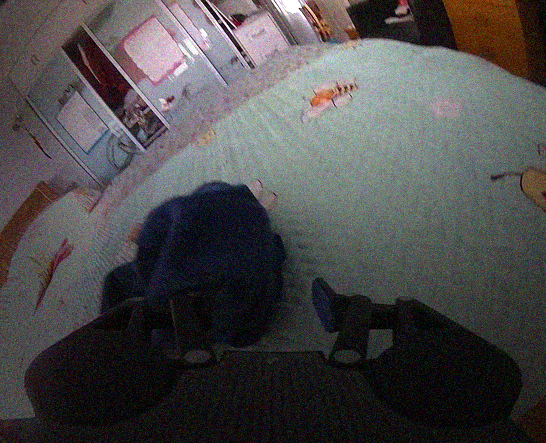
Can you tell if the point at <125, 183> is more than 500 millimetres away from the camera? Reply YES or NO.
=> YES
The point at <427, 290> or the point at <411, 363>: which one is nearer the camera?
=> Should be the point at <411, 363>.
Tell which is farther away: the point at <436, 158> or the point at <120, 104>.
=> The farther one is the point at <120, 104>.
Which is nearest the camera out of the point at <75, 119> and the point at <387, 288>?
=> Closer: the point at <387, 288>
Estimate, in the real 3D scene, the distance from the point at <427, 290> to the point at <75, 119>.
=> About 2887 millimetres.
